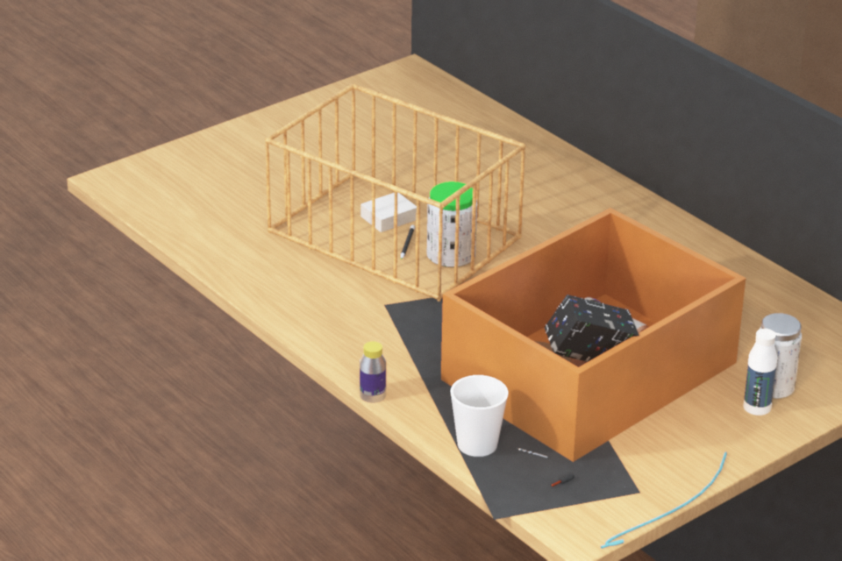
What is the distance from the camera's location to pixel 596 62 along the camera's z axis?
414.2 centimetres

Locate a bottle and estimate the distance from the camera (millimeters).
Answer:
(760,373), 3508 millimeters

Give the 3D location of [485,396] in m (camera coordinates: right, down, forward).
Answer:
(0.102, 0.184, 3.468)

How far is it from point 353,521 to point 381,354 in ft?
3.833

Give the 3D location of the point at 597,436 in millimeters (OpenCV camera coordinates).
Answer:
(280, 248, 3462)

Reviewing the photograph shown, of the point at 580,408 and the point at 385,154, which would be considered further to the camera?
the point at 385,154

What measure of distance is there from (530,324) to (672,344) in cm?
30.5

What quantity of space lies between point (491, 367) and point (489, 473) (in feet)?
0.614

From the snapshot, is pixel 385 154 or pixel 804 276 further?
pixel 385 154

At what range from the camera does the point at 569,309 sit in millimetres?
3409

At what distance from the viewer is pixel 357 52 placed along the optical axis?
253.94 inches

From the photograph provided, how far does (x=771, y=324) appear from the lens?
354.1 cm

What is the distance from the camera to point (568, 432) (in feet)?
11.226

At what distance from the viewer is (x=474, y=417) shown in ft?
11.140

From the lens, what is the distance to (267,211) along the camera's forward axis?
397.5 centimetres

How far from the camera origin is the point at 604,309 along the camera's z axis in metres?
3.444

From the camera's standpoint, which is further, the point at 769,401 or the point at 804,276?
the point at 804,276

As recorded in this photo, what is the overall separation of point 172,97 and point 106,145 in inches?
12.40
